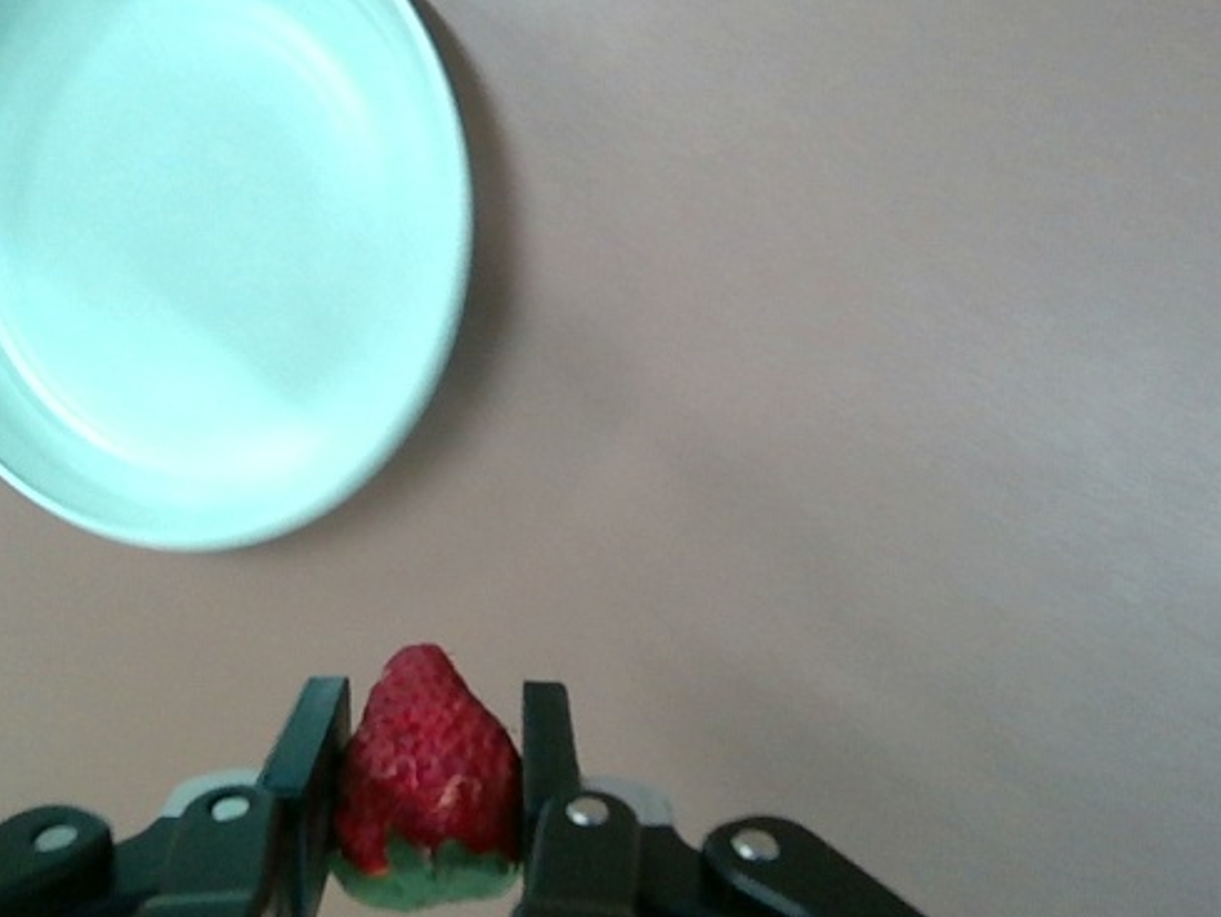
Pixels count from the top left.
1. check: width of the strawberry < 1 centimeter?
Nope.
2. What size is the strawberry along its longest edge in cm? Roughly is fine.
4 centimeters.
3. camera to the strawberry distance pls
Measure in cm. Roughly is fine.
13 centimeters.
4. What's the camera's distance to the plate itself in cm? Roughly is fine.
30 centimeters.
